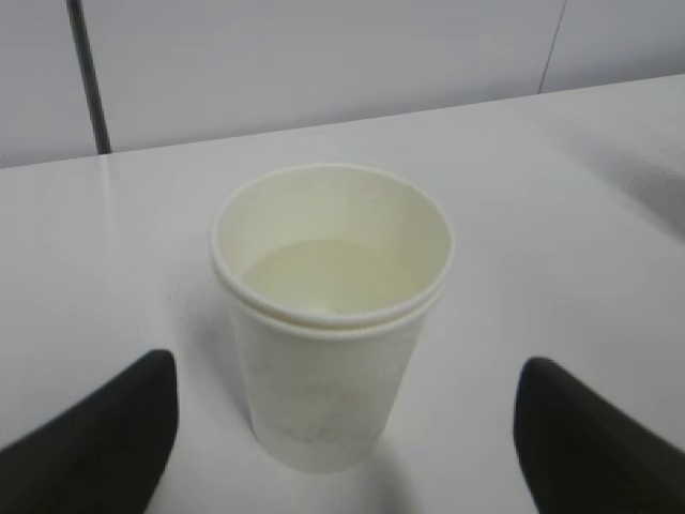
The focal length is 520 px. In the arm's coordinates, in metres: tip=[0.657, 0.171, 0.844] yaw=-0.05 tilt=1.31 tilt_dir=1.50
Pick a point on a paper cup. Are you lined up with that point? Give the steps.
Paper cup: at (333, 322)
Where the gripper would land if lowered vertically: (352, 378)
Error right in the image ≈ -0.005 m
Error up in the image ≈ 0.005 m
Image right, in the arm's axes = (cos(yaw), sin(yaw)) = (cos(-0.05), sin(-0.05)) = (0.999, -0.050)
Image up, in the arm's axes = (-sin(yaw), cos(yaw)) = (0.050, 0.999)
Move = error right × image right + error up × image up = -0.005 × (0.999, -0.050) + 0.005 × (0.050, 0.999) = (-0.005, 0.005) m
New position = tip + move = (0.657, 0.171) + (-0.005, 0.005) = (0.652, 0.176) m
Length of the move = √((-0.005)² + 0.005²) = 0.007 m
Lined up (within 0.02 m)? 0.007 < 0.02, so yes
